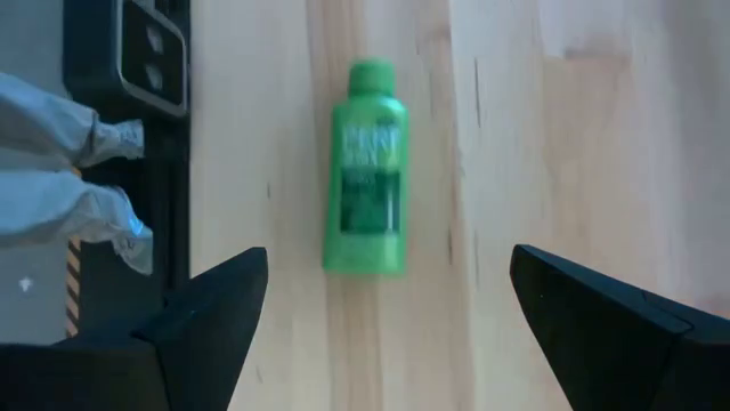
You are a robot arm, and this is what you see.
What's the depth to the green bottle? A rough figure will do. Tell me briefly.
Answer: The green bottle lies at roughly 160 mm from the camera.
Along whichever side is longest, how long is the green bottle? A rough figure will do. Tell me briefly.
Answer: At full length, the green bottle measures close to 100 mm.
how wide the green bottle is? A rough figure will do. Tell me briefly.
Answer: To grasp the green bottle, the gripper must open about 34 mm.
